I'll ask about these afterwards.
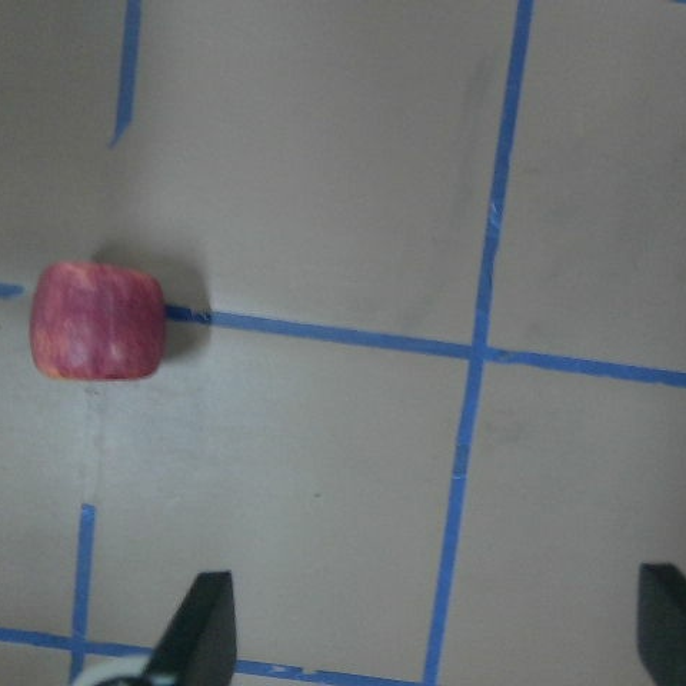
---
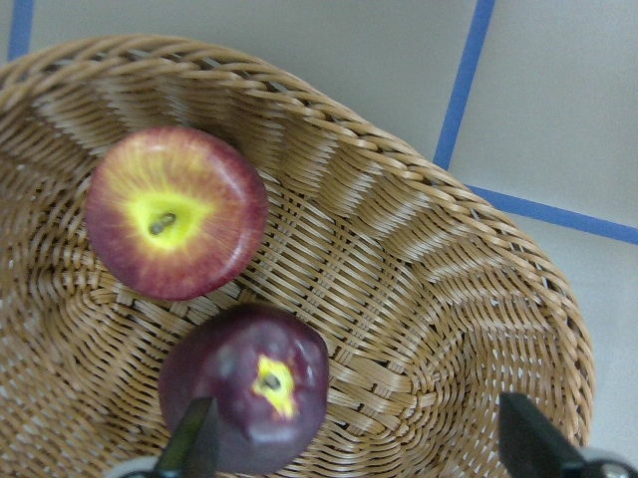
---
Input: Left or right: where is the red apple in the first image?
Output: left
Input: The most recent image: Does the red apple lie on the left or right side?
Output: left
